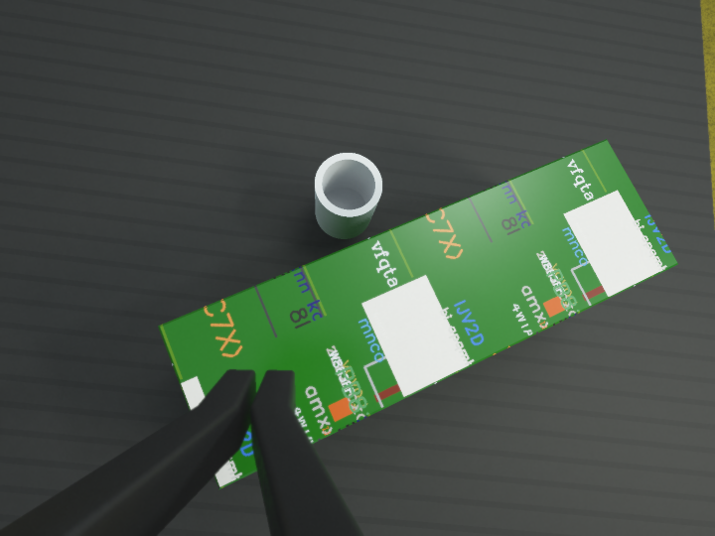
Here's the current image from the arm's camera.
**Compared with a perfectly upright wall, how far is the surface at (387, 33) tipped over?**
about 90°

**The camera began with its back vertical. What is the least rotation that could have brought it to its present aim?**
about 77°

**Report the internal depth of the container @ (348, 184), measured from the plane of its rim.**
about 0.038 meters

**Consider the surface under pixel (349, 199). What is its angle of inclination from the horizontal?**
about 0°

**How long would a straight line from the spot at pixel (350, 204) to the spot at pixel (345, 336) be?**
about 0.112 meters

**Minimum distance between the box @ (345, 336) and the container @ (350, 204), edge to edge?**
about 0.020 meters

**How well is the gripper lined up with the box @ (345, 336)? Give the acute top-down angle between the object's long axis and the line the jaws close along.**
about 25°

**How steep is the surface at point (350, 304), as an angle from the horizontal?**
about 0°

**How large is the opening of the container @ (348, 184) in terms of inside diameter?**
about 0.028 meters

